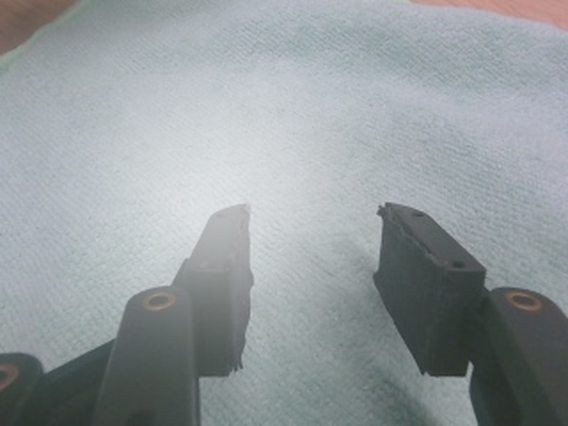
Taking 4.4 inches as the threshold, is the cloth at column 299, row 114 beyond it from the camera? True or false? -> True.
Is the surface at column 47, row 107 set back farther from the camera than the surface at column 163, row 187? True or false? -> True.
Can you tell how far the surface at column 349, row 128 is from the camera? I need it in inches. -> Approximately 6.1 inches.
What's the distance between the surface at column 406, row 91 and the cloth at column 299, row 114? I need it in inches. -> Approximately 1.9 inches.
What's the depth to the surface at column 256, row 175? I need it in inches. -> Approximately 5.7 inches.
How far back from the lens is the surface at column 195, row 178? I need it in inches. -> Approximately 5.7 inches.
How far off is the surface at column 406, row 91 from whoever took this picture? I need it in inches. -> Approximately 6.5 inches.
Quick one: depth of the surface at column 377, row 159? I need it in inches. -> Approximately 5.7 inches.
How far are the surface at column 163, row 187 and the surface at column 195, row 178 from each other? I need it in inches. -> Approximately 0.5 inches.
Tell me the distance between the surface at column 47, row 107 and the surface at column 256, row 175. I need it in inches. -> Approximately 4.2 inches.
